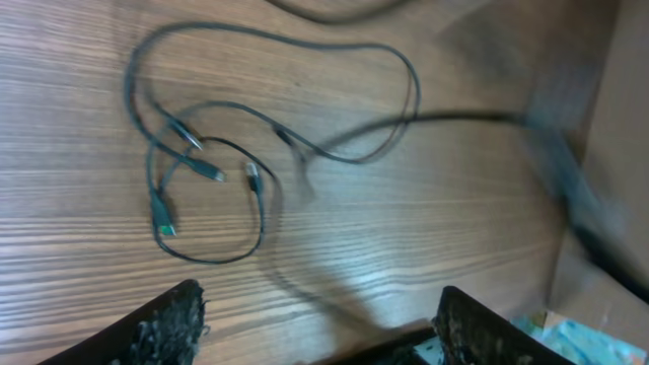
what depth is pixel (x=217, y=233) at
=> 0.336 m
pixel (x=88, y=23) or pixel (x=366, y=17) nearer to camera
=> pixel (x=88, y=23)
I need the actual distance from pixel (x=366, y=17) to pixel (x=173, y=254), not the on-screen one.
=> 0.331 m
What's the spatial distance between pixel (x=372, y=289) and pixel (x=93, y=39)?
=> 0.424 m
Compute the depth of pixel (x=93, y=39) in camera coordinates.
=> 0.254 m
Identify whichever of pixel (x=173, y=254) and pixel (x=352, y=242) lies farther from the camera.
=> pixel (x=352, y=242)
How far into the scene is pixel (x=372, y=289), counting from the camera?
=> 0.472 m
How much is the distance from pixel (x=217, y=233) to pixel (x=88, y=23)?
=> 0.207 m
